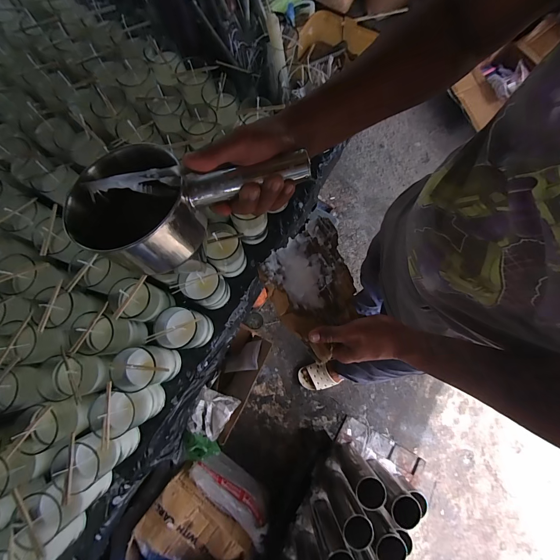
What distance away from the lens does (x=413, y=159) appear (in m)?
1.392

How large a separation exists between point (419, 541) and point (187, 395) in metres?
1.125

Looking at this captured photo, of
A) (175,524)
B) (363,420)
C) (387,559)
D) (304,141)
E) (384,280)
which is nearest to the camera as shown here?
(304,141)

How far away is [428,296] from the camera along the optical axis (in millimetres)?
387

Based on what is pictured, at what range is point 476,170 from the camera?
0.285m

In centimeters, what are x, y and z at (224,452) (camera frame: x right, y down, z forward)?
(-20.5, 64.3, 108.5)

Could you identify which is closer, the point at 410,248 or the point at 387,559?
the point at 410,248

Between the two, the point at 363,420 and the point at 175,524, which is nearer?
the point at 175,524

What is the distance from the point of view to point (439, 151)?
1.383 m

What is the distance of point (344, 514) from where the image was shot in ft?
2.722

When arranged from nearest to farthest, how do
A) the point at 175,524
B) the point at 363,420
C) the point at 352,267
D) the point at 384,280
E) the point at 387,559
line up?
the point at 384,280 → the point at 387,559 → the point at 175,524 → the point at 363,420 → the point at 352,267

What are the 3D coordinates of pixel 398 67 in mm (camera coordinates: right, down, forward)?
(125, -225, 308)

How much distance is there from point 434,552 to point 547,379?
3.946ft

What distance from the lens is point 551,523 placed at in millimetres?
1144

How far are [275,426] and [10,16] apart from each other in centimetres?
132.0

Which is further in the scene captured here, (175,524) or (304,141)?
(175,524)

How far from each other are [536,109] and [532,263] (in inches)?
4.86

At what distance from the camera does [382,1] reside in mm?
1511

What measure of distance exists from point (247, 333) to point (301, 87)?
28.67 inches

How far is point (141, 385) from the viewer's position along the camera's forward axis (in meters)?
0.466

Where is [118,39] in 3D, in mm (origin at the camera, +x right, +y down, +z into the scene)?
(-316, -472, 571)

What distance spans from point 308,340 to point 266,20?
0.552 meters

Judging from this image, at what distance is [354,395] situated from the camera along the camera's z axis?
1.154 m
